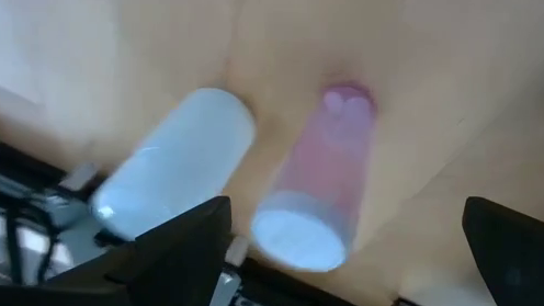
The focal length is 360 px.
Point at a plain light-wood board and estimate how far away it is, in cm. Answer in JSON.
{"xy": [497, 44], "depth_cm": 10.4}
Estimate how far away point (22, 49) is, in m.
0.165
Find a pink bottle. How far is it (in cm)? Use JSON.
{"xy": [306, 216], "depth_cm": 8.5}
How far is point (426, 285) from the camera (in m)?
0.204
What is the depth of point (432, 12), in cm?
10.3
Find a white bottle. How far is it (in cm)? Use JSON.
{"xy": [177, 170], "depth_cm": 11.8}
